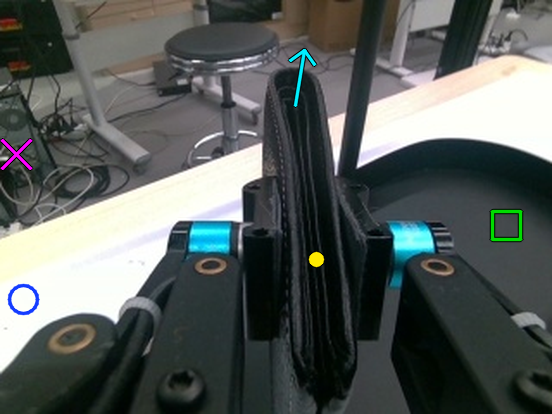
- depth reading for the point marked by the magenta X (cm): 127
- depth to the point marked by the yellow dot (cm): 9
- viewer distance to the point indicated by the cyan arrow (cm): 247
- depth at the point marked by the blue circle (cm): 23
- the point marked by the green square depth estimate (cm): 27
